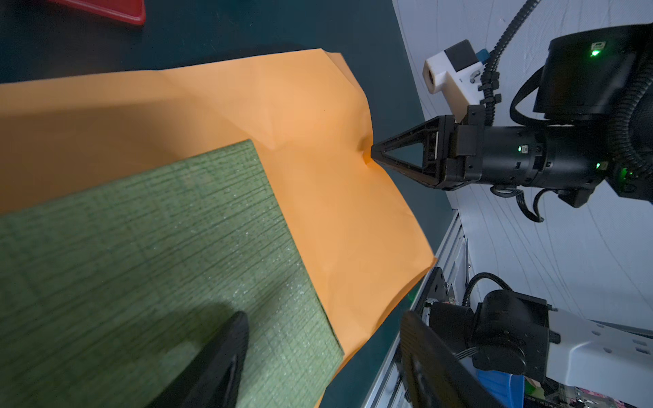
The lateral offset of the paper located at (91, 129) from the gripper fingertips is 12.2 centimeters to the left.
The forward distance from the fingertips along the gripper's axis to the paper located at (91, 129) is 6.4 centimeters.
